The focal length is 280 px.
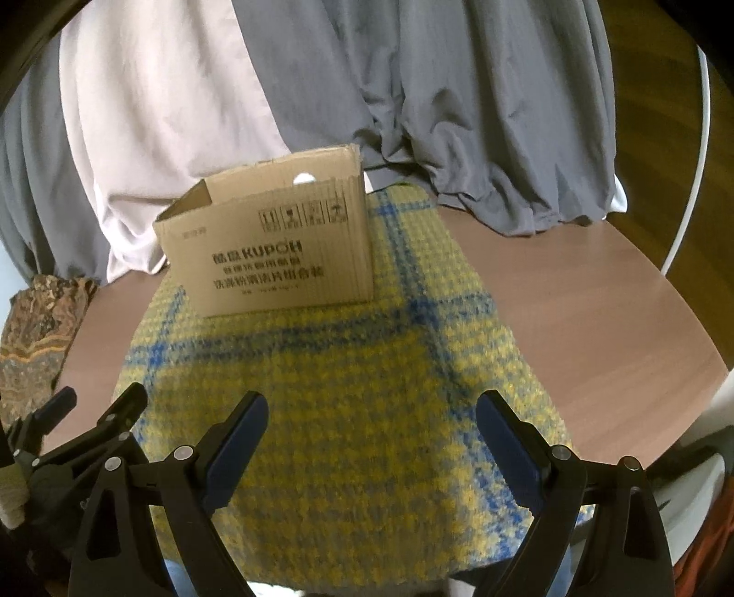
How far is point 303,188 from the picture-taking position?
220 millimetres

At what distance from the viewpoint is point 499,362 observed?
0.248m

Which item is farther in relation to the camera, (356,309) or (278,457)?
(356,309)

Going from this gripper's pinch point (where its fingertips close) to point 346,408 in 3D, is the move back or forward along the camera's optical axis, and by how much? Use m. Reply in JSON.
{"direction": "forward", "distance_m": 0.106}

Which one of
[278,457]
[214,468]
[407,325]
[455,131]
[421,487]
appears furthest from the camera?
[455,131]

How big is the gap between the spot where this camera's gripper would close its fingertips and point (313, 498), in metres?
0.124

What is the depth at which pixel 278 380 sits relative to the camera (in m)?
0.262

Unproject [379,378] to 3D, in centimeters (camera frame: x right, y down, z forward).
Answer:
(0.9, 5.7, 25.3)

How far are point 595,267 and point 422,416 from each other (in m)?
0.375

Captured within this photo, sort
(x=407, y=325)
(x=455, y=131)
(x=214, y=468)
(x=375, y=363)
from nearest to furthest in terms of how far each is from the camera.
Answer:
(x=214, y=468), (x=375, y=363), (x=407, y=325), (x=455, y=131)

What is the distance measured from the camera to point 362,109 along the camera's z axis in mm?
394

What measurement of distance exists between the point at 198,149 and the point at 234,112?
0.316 ft

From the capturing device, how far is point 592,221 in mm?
390

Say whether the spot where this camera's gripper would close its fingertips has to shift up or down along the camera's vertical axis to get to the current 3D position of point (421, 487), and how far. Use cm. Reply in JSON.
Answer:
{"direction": "down", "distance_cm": 9.1}

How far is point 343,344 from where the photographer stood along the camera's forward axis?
28.5 cm

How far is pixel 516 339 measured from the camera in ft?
0.891

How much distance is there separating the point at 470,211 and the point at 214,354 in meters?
0.462

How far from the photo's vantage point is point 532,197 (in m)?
0.380

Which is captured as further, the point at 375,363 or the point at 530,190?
the point at 530,190

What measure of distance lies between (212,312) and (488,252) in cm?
39.3

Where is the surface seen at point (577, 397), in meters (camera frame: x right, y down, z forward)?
(0.203, 0.081, 0.213)

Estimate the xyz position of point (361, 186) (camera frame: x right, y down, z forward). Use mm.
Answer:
(-7, -116, 237)

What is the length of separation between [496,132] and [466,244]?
245 mm

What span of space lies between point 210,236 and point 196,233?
18mm

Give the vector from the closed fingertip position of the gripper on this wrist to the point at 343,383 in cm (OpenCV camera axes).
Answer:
(-2.4, 2.6, 12.5)

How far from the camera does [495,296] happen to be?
31.9 cm
